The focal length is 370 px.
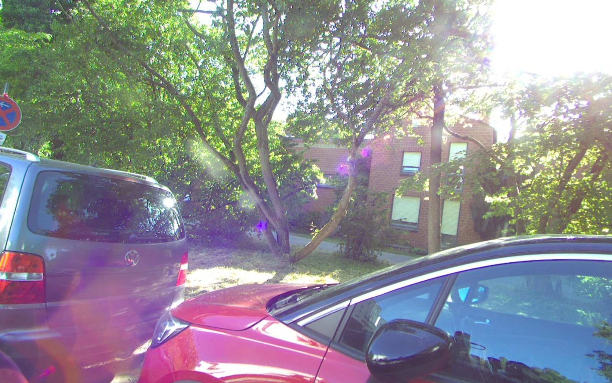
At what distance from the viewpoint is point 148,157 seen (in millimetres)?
7966

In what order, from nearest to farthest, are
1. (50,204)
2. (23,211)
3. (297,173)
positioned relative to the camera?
(23,211), (50,204), (297,173)

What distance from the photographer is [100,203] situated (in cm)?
275

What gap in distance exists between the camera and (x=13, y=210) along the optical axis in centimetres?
217

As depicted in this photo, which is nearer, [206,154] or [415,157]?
[206,154]

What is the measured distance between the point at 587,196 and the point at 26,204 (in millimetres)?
9800

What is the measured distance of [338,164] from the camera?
2349cm

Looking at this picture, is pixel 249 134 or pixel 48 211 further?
pixel 249 134

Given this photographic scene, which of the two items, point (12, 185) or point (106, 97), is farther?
point (106, 97)

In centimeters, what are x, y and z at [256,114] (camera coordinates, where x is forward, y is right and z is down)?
(812, -110, -163)

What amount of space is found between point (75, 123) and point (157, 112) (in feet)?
5.44

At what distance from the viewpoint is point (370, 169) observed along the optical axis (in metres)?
21.4

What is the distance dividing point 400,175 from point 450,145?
274cm

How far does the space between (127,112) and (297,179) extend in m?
4.01

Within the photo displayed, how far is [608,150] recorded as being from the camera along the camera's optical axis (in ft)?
15.3

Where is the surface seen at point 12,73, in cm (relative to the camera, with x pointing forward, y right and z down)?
(707, -580, -223)

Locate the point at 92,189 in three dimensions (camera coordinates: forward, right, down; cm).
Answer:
(261, -156, -1)

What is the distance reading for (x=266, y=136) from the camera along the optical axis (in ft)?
24.9

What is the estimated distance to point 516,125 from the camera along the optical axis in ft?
12.7

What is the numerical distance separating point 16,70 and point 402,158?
16.6 meters

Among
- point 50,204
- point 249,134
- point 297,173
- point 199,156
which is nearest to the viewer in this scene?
point 50,204

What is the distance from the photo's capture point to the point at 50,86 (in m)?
6.76

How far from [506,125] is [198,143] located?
8.13m
